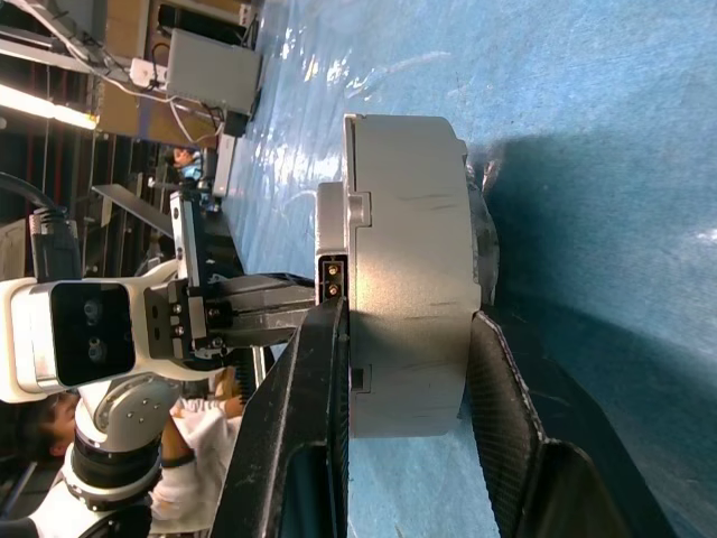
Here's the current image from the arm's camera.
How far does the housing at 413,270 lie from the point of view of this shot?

0.089 m, roughly.

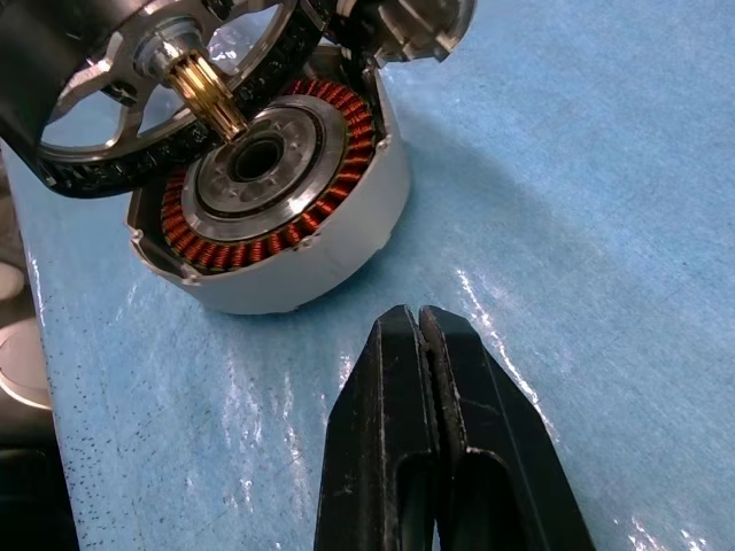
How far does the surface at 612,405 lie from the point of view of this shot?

0.112 m, roughly.

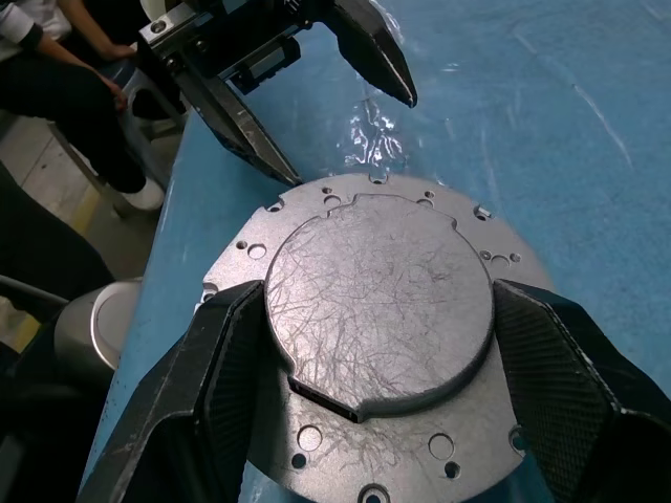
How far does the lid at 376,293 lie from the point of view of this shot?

0.095 m, roughly.

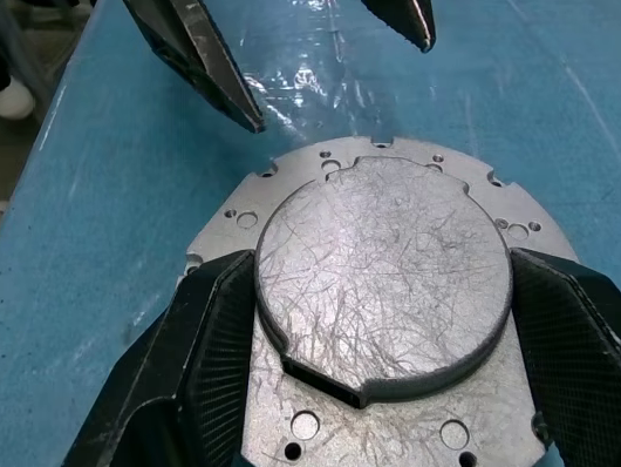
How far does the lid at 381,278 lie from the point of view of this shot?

0.092 m, roughly.

